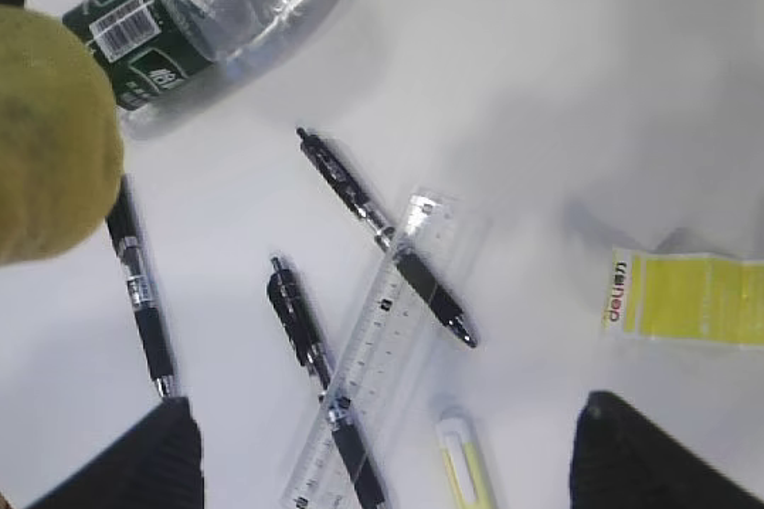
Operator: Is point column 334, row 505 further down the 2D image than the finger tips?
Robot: yes
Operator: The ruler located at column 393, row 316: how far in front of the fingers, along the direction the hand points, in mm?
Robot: 199 mm
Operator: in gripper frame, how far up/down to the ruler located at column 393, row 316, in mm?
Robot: 89 mm down
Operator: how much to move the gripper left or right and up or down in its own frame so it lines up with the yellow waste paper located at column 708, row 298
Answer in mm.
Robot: 137 mm right / 58 mm down
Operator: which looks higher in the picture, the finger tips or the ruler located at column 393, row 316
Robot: the ruler located at column 393, row 316
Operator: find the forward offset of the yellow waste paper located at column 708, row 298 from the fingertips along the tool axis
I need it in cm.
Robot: 15.4 cm
